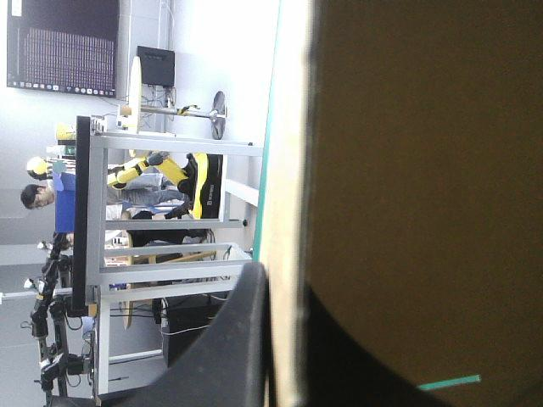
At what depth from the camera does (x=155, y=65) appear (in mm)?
5590

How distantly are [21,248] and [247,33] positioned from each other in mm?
3815

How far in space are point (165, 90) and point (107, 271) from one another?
4.10m

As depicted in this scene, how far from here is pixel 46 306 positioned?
6.528 ft

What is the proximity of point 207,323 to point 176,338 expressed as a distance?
205 millimetres

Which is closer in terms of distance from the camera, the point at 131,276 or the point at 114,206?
the point at 131,276

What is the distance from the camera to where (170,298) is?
2.61 m

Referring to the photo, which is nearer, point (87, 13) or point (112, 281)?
point (112, 281)

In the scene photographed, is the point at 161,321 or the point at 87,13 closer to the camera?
the point at 161,321

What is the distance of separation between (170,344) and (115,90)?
154.18 inches

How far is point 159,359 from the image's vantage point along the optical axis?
112.84 inches

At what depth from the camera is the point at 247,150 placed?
7.106ft

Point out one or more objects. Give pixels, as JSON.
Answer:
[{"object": "box", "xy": [424, 170]}]

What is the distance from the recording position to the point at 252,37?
3341 mm

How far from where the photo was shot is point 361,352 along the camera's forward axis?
0.240 ft

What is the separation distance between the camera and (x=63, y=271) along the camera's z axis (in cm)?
235.2

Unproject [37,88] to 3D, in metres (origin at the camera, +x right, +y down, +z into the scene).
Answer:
(-2.798, -1.144, 5.151)

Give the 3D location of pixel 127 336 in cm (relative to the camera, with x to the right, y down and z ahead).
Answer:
(-102.6, 112.6, 309.3)
